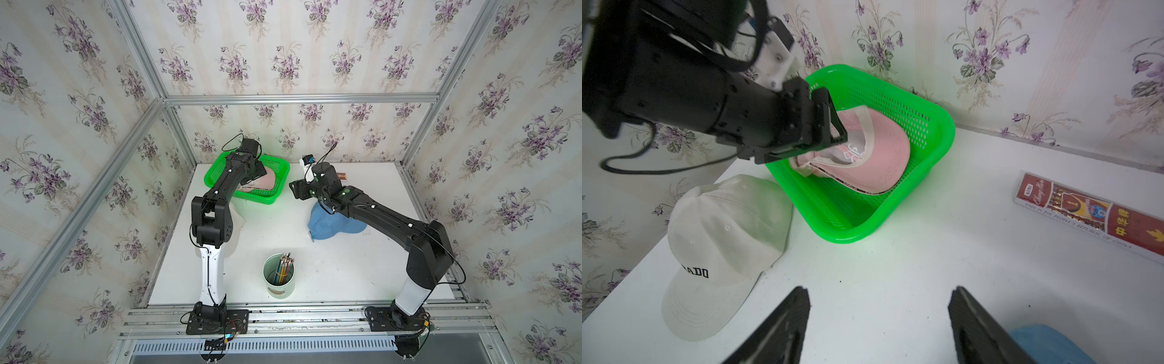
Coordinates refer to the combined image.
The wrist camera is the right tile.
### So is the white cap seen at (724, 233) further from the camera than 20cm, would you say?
yes

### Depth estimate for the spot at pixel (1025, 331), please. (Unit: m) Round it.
approx. 0.21m

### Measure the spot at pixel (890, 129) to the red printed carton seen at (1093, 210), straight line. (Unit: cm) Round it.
approx. 33cm

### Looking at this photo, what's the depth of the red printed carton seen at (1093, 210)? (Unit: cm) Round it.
approx. 29cm

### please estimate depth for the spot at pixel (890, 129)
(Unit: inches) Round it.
approx. 16in

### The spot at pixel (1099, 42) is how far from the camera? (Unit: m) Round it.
approx. 0.27m

